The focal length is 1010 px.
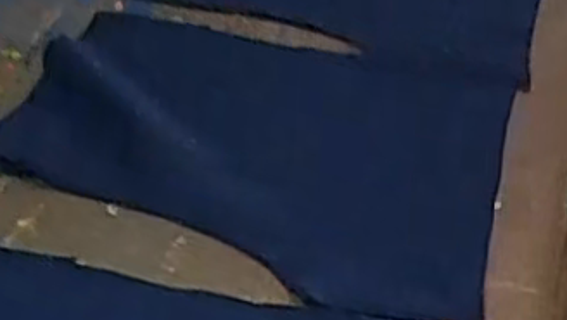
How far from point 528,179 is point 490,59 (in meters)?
0.121

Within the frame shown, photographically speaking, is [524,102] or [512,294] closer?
[512,294]

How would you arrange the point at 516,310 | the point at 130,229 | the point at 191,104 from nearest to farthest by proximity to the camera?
the point at 516,310
the point at 130,229
the point at 191,104

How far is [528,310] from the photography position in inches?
22.76

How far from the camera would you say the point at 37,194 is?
0.674 meters

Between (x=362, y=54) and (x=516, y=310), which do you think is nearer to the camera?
(x=516, y=310)

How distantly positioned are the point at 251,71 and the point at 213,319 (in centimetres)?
23.5

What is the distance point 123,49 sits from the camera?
77.4 centimetres

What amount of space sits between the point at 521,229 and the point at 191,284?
0.700 feet

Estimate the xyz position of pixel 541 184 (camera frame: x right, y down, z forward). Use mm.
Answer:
(178, 17, 682)

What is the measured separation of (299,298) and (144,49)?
26.9 cm

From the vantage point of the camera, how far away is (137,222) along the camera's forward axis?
64.3 cm

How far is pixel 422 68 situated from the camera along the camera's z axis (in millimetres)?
736

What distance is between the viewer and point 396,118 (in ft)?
2.322

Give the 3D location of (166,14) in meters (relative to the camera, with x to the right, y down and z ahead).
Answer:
(-0.094, -0.117, 0.820)

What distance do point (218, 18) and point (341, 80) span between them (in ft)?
0.435

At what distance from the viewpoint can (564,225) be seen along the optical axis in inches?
25.87

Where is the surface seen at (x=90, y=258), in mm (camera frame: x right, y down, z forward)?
(-114, 58, 618)

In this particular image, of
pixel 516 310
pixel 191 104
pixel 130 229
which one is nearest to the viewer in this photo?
pixel 516 310

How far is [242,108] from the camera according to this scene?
72.3 cm

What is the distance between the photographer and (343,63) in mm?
758

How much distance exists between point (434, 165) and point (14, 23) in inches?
14.30
